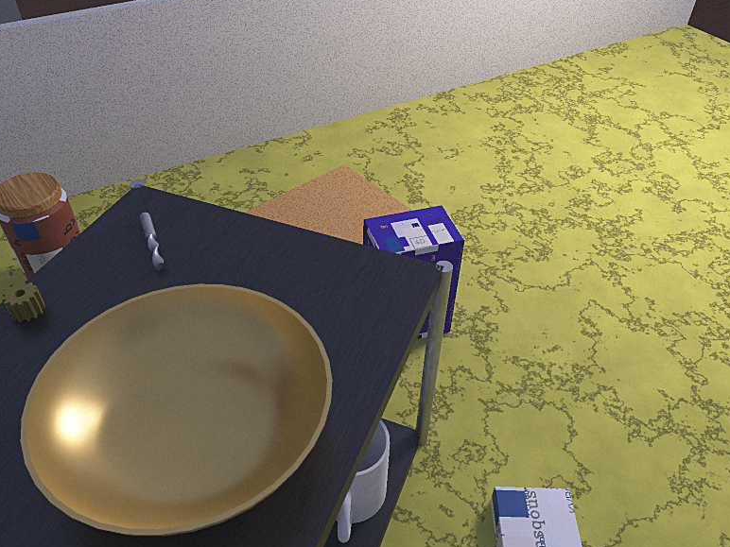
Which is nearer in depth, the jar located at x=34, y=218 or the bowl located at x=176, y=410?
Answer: The bowl
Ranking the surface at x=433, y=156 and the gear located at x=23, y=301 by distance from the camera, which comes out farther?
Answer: The surface at x=433, y=156
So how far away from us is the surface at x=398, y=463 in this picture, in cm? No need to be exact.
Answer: 65 centimeters
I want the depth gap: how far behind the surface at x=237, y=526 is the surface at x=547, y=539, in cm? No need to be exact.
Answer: 23 centimeters
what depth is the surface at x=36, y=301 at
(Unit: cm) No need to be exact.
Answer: 46 centimeters
